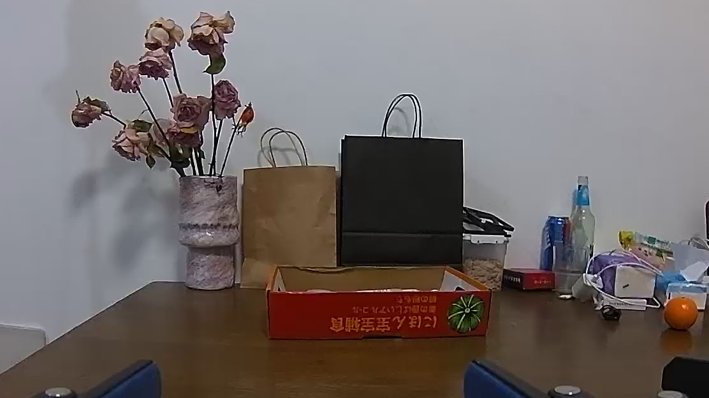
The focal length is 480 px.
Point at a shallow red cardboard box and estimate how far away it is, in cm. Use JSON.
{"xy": [353, 302], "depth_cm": 66.1}
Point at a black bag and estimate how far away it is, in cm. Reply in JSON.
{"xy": [403, 187], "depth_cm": 96.3}
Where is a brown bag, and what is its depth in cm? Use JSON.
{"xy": [289, 204], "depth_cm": 102.1}
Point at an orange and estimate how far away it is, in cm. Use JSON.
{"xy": [679, 314], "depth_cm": 62.7}
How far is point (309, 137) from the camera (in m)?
1.064
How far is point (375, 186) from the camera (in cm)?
96.6
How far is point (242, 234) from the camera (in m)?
1.057
